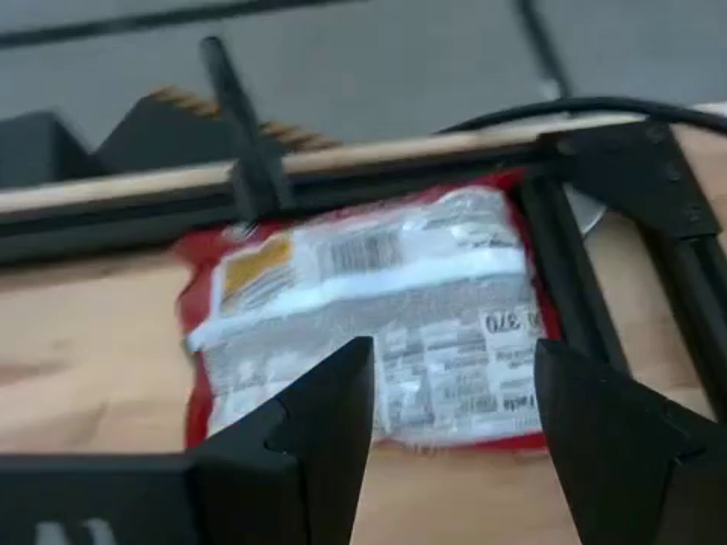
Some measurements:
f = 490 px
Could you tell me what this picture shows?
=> A blurry view past two black gripper fingers shows a printed packet with red edges lying on a light wooden surface beside black frame bars.
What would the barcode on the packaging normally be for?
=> It is normally scanned to identify the product, for example at a checkout.
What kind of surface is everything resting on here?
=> It looks like a pale wooden surface, with a grey floor visible beyond it.
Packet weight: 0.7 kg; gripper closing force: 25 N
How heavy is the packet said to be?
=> 0.7 kg
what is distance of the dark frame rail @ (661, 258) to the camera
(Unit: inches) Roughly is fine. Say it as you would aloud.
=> eight inches
